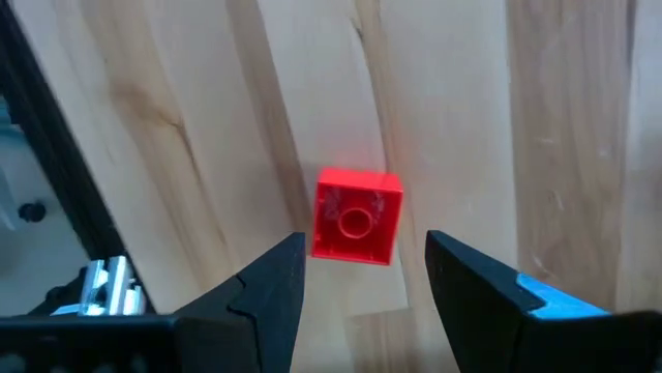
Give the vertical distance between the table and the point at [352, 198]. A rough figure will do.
Roughly 21 mm.
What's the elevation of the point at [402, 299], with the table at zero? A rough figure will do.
Roughly 0 mm.
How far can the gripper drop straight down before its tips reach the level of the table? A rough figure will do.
Roughly 40 mm.
